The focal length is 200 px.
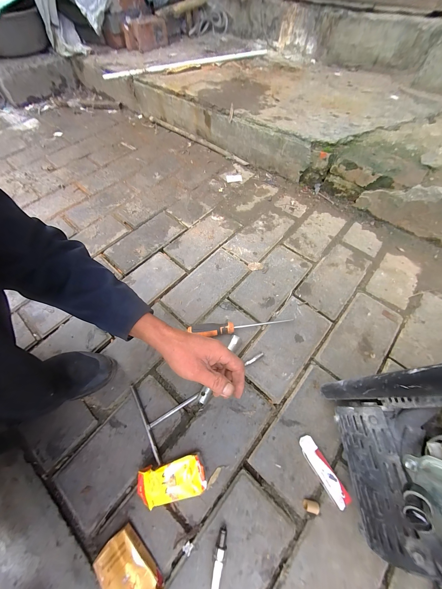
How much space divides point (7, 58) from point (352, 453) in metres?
2.098

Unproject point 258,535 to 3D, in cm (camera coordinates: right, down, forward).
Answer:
(6.2, 39.5, 33.5)

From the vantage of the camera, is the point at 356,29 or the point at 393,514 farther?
the point at 356,29

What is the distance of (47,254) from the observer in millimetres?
283

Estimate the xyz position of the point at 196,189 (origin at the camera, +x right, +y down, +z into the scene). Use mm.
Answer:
(-90, -390, 760)

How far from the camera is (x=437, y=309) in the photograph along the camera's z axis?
525 mm

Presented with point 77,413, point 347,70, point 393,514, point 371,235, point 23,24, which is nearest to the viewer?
point 393,514

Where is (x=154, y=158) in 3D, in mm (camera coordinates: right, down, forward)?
(-288, -593, 890)

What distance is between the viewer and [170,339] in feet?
0.943

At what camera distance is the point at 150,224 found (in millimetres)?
675

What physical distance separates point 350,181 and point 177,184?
1.968ft

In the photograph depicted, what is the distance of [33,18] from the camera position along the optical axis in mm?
1089

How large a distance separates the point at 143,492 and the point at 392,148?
3.463ft

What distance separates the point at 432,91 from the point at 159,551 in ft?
5.006

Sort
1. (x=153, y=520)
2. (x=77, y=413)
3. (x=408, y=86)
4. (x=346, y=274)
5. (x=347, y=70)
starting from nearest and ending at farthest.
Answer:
(x=153, y=520) < (x=77, y=413) < (x=346, y=274) < (x=408, y=86) < (x=347, y=70)

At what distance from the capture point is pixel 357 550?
328 mm

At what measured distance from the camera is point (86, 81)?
122.1 centimetres

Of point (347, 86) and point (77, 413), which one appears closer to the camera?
point (77, 413)

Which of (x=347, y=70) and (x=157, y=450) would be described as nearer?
(x=157, y=450)

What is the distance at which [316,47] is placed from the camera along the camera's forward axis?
94.4cm

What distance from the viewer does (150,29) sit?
47.15 inches

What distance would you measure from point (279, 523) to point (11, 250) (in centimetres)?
57.0

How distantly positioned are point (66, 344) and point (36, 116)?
4.566 ft
